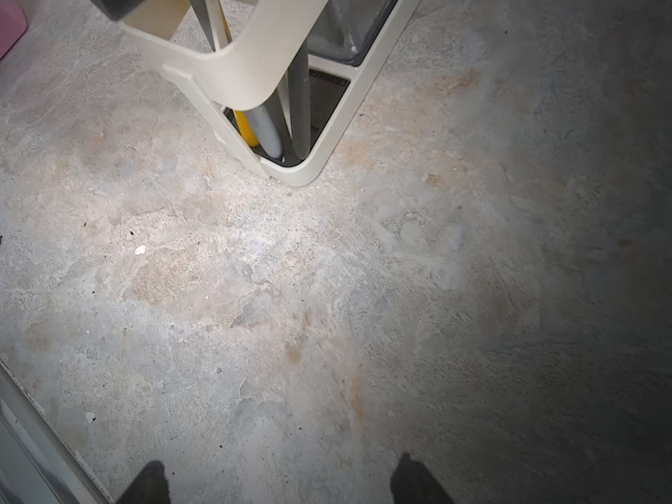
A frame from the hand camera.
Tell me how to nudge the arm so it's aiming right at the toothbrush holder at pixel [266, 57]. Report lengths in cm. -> left by 0.8, then up by 7.8
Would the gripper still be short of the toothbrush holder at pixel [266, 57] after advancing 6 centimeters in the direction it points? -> yes
